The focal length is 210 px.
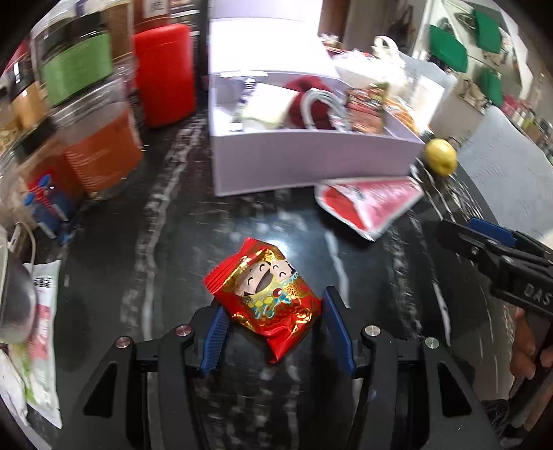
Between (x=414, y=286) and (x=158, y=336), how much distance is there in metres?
0.194

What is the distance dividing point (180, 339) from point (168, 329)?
5.9cm

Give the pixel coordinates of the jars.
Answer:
(96, 138)

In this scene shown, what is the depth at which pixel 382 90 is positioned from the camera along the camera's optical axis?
20.9cm

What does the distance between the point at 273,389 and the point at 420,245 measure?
17.5 centimetres

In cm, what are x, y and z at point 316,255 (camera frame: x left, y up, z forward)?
(-3.0, -1.6, 15.3)

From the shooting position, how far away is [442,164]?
0.226 m

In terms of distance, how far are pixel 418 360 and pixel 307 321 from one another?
0.059 meters

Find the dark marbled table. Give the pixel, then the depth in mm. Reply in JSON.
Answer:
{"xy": [172, 242], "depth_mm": 148}

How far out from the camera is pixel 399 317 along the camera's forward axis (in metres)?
0.129

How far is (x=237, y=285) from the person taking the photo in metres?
0.101

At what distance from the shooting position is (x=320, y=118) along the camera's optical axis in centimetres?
22.2

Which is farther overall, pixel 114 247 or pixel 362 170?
pixel 362 170

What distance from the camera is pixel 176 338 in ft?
0.220

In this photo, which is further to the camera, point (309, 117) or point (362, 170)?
point (309, 117)

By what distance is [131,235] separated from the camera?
14.7cm

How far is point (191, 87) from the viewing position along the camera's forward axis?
241 mm

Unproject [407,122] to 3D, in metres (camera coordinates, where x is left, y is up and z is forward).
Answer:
(-0.216, 0.183, 0.262)

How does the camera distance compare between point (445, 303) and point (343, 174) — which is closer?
point (445, 303)
